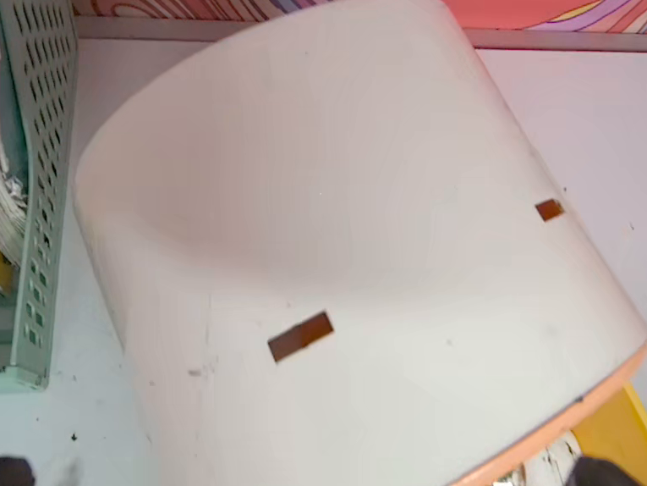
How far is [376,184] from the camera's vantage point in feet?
0.67

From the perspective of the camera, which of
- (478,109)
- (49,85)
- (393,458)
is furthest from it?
(49,85)

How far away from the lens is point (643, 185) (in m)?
0.57

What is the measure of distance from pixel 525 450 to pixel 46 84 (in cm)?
33.5

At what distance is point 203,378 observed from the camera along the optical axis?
0.20 metres

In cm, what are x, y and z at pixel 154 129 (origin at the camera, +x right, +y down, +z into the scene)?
(-7.0, -4.4, 22.7)

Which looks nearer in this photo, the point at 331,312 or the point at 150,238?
the point at 331,312

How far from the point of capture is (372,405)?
0.19 meters

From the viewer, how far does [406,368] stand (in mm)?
190

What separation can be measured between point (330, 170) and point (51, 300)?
0.27 meters

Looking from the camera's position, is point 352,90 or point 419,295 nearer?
point 419,295

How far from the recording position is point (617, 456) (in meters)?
0.33

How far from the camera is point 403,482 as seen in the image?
0.603 feet

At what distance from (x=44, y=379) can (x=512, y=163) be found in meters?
0.32

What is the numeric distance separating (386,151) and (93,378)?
0.28m

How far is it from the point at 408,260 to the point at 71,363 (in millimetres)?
290

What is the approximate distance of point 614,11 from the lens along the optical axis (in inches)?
24.00

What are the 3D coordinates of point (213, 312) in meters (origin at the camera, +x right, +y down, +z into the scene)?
(-0.039, 0.022, 0.202)

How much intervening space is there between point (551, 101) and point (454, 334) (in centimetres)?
44.5

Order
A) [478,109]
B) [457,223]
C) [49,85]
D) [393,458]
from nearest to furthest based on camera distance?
1. [393,458]
2. [457,223]
3. [478,109]
4. [49,85]

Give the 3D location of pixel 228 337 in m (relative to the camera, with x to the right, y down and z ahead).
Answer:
(-0.033, 0.029, 0.198)

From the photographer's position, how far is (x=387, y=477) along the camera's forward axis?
0.605 feet

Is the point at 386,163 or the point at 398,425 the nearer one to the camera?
the point at 398,425
